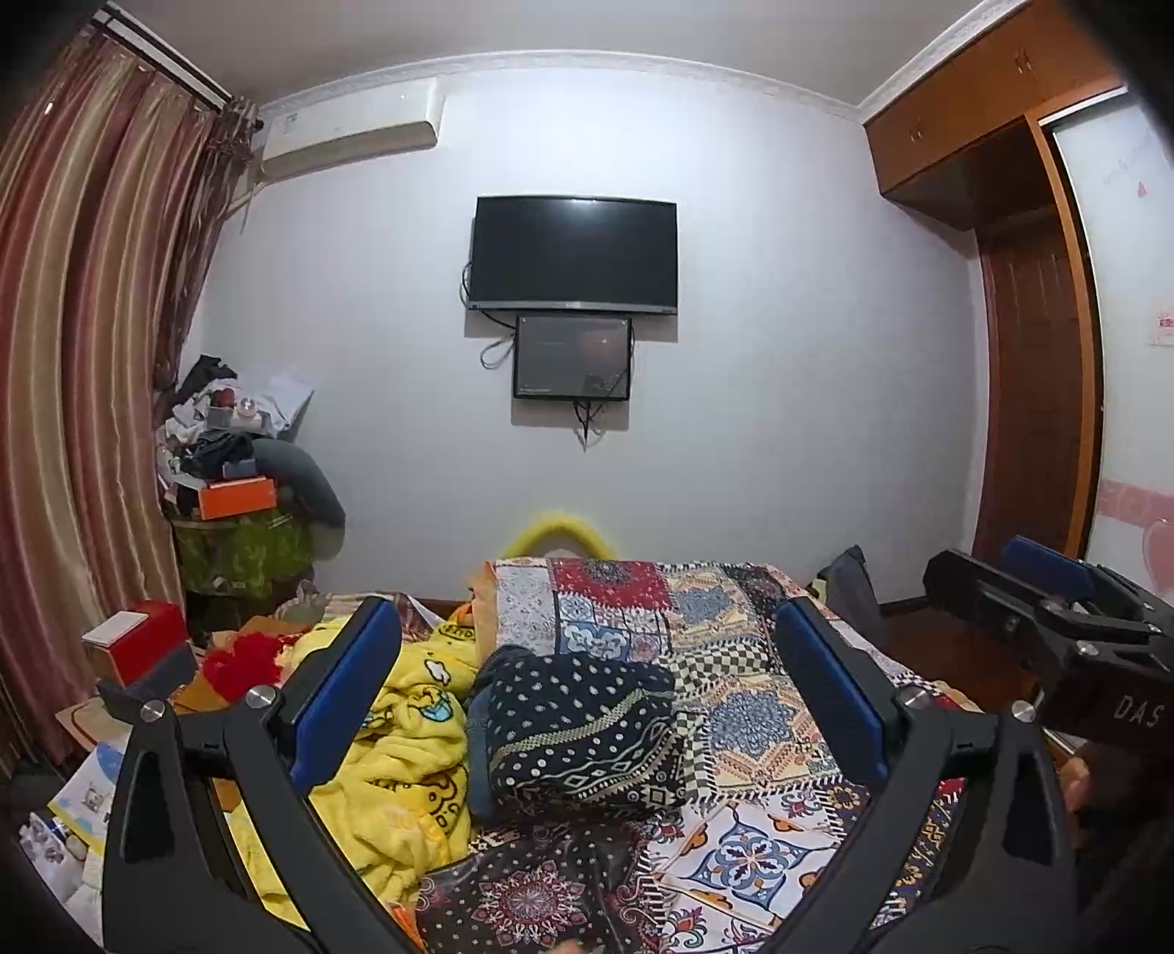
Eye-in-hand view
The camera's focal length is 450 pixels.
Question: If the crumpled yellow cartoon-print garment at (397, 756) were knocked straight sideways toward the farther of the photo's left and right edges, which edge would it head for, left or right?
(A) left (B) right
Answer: (B)

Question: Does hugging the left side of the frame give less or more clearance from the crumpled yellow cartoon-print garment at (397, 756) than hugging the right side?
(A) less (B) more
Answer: (A)

